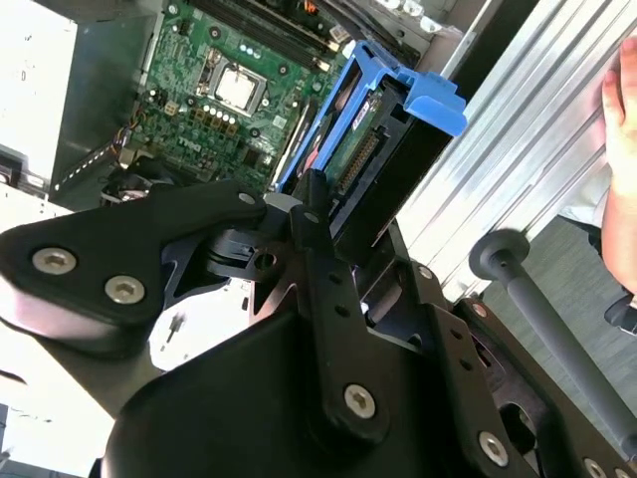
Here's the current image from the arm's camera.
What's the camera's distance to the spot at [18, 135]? About 300 millimetres.
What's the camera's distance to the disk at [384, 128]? About 125 millimetres.
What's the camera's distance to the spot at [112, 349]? About 66 millimetres.
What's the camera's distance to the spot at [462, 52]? About 258 millimetres.
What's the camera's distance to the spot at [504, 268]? About 505 millimetres.
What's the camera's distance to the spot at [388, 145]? About 125 millimetres.
